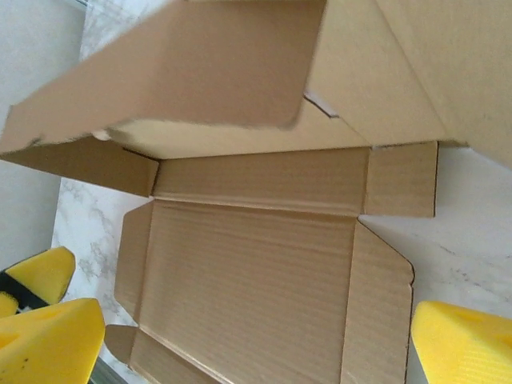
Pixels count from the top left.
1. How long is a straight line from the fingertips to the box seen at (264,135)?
It measures 17.1 centimetres.
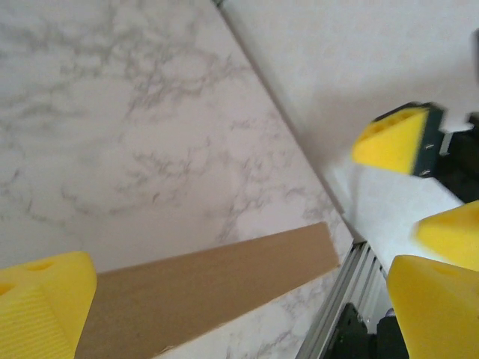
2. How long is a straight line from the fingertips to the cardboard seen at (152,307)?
It measures 9.3 centimetres.
